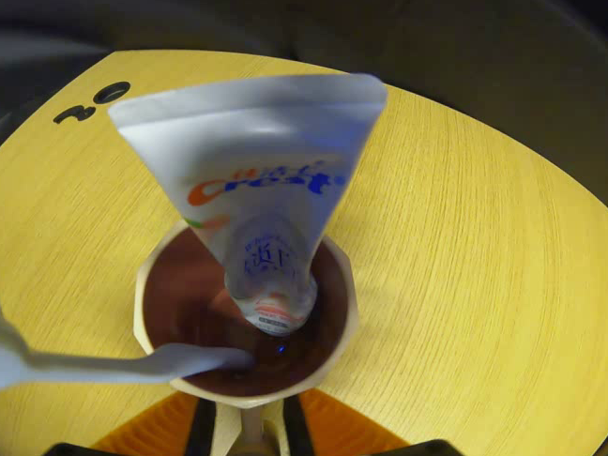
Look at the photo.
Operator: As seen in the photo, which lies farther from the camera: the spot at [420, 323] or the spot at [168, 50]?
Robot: The spot at [168, 50]
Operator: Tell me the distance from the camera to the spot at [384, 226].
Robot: 8.9 inches
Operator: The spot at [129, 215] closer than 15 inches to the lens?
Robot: Yep
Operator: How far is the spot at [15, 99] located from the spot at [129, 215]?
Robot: 19.6 inches
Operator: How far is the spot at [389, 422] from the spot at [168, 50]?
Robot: 21.6 inches
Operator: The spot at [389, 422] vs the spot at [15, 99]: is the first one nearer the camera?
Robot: Yep
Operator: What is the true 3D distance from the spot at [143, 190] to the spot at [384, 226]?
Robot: 7.8 inches
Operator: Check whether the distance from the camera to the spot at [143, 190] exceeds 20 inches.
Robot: Nope
